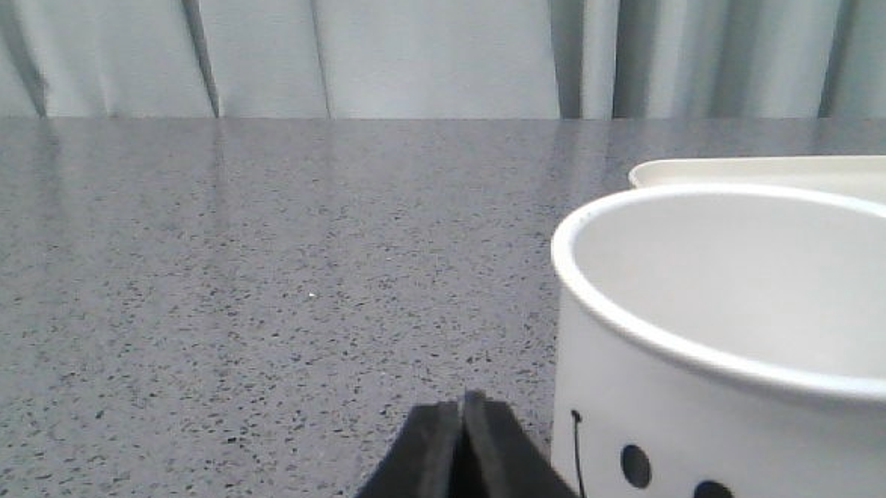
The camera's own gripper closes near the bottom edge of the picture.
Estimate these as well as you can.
the plate at (x=790, y=174) along-axis offset from the fingertips (cm): 35
wrist-cam gripper alignment to the white mug at (x=744, y=451) (cm; count right and down as positive): 5, 0
the plate at (x=790, y=174) left-right offset from the fingertips (cm; count right as positive): 20
